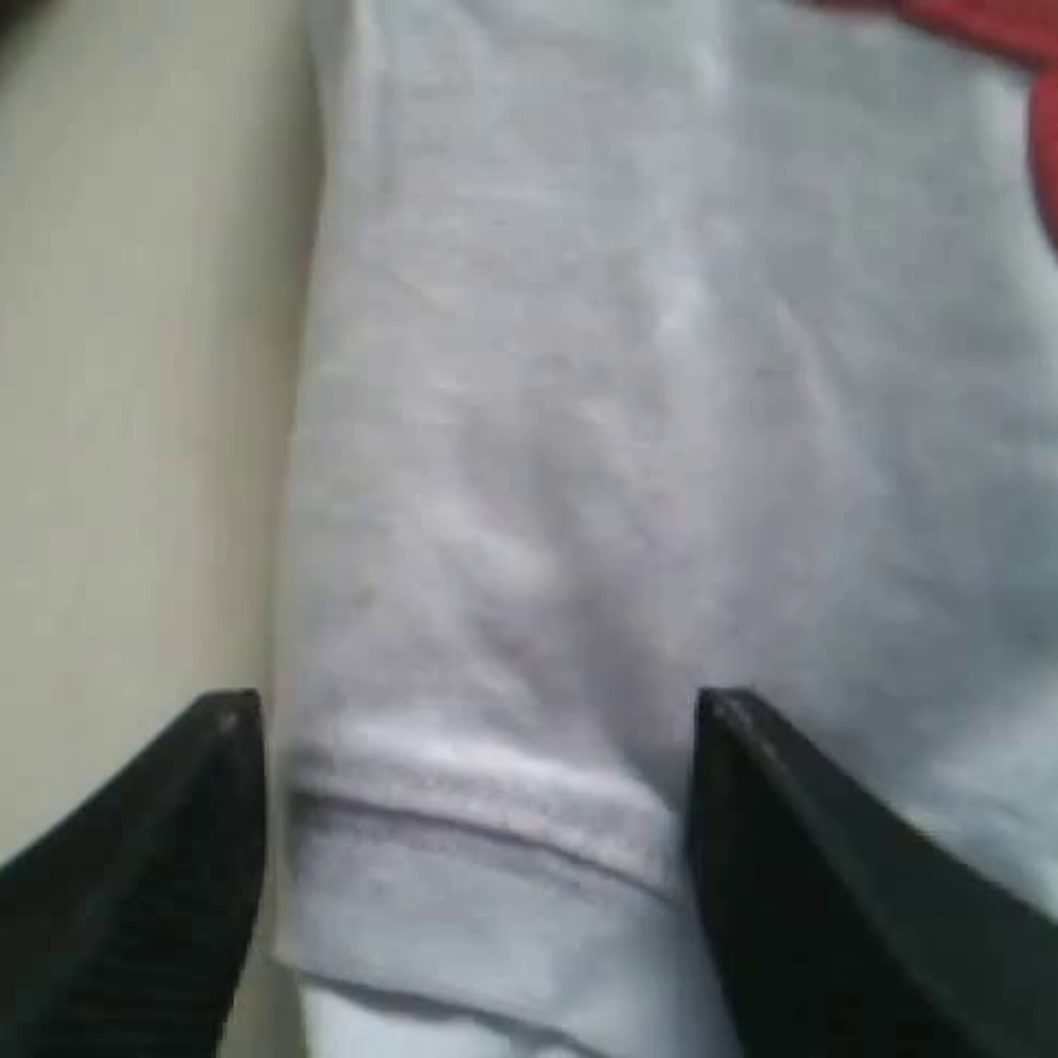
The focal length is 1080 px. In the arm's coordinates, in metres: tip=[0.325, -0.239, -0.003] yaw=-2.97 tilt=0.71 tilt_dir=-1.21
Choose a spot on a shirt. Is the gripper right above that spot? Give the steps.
Shirt: pixel (499, 803)
Going straight down, the gripper lands at: (484, 769)
Error right in the picture ≈ 0.001 m
Error up in the picture ≈ -0.004 m
Picture right, in the arm's axes = (cos(yaw), sin(yaw)) = (cos(-2.97), sin(-2.97)) = (-0.985, -0.171)
Picture up, in the arm's axes = (-sin(yaw), cos(yaw)) = (0.171, -0.985)
Move = error right × picture right + error up × picture up = 0.001 × (-0.985, -0.171) + (-0.004) × (0.171, -0.985) = (-0.002, 0.004) m
Target = tip + move = (0.325, -0.239) + (-0.002, 0.004) = (0.323, -0.235) m
Distance to move = √((-0.002)² + 0.004²) = 0.004 m
Lined up (within 0.02 m)? 0.004 < 0.02, so yes
